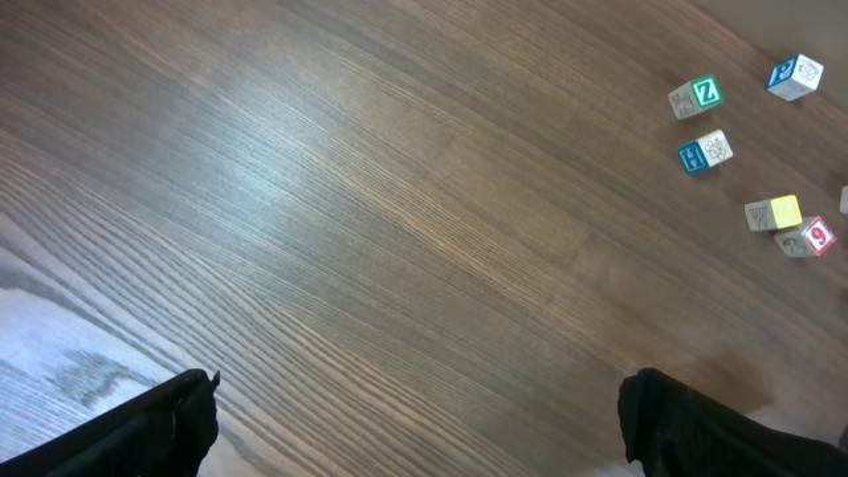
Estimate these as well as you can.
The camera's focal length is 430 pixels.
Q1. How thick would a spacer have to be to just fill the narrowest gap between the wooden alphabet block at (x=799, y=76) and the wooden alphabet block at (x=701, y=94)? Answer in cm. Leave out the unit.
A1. 9.0

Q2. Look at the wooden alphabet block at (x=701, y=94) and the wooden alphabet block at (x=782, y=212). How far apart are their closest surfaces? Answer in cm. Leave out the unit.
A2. 10.6

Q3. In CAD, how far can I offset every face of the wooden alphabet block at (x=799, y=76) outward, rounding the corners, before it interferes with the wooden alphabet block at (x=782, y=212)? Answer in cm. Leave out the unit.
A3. 12.0

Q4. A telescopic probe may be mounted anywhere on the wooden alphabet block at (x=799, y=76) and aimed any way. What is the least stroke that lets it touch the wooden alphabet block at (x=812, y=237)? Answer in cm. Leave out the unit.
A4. 13.7

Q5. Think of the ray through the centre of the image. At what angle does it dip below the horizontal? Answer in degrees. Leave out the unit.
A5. 80

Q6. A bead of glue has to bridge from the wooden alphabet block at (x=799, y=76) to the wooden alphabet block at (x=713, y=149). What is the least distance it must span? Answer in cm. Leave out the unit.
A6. 11.1

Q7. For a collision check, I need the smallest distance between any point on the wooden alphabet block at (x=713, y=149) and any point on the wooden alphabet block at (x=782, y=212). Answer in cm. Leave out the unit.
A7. 5.8

